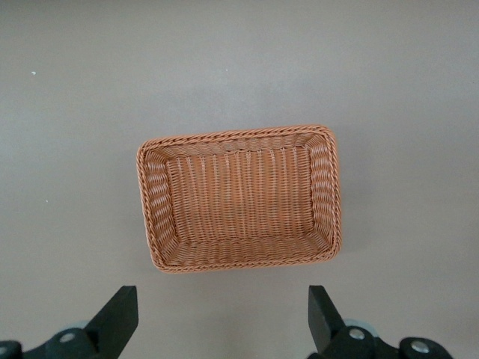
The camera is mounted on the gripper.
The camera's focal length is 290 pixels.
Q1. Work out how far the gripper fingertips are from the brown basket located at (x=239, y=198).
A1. That's about 393 millimetres.

